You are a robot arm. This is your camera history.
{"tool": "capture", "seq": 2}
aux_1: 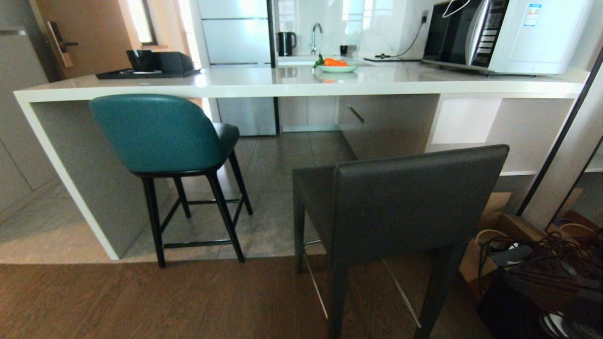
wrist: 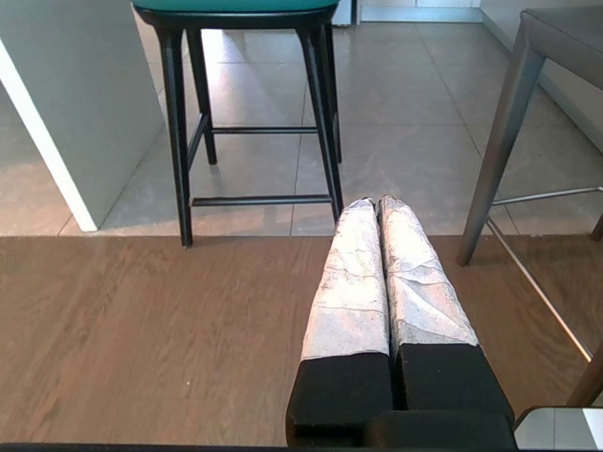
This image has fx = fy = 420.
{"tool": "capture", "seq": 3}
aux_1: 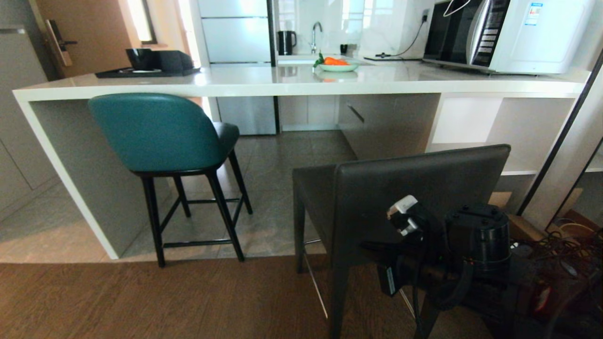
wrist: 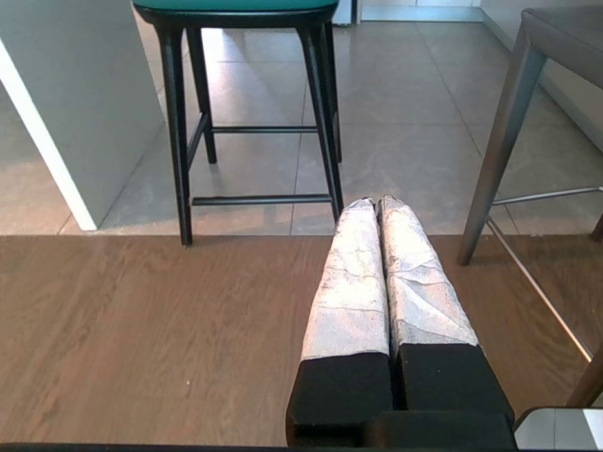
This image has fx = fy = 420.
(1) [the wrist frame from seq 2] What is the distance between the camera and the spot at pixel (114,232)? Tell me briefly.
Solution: 115.8 cm, roughly.
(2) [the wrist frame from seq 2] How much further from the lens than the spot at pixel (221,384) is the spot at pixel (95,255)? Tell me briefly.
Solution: by 27.2 cm
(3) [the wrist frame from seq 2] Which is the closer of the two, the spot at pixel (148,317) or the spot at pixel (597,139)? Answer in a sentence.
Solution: It looks like the spot at pixel (148,317) is nearer.
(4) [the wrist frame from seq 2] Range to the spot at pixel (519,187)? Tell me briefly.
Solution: Close to 121.7 cm.
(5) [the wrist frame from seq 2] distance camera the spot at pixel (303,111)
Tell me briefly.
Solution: About 166.5 cm from the camera.
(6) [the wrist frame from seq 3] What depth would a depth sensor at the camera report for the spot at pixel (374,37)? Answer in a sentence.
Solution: The depth is 227.5 cm.
